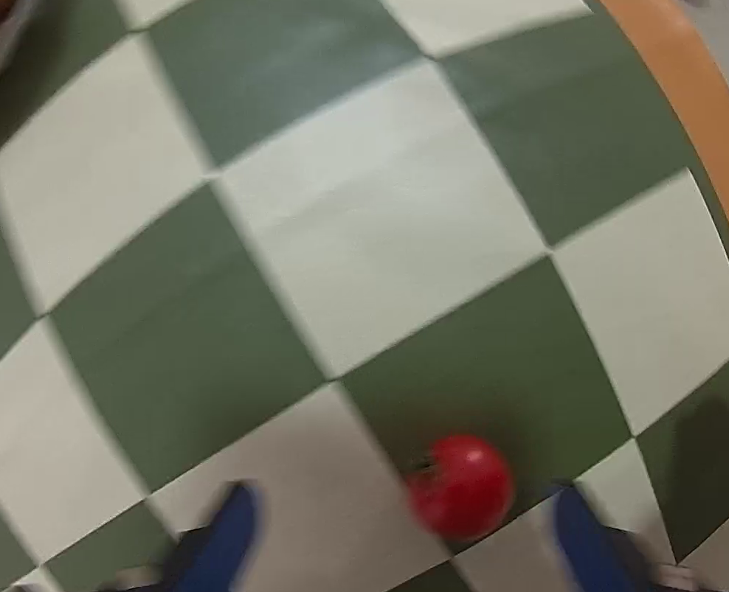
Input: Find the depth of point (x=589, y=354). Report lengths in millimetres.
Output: It's about 143 millimetres away.
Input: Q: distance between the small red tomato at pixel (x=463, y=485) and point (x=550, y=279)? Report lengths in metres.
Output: Looks like 0.074 metres.
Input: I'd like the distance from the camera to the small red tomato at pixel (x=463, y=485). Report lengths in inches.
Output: Close to 4.8 inches.
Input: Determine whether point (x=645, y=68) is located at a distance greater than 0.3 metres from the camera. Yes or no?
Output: No
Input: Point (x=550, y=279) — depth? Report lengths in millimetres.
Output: Depth: 143 millimetres.
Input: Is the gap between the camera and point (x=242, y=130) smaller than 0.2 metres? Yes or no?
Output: Yes
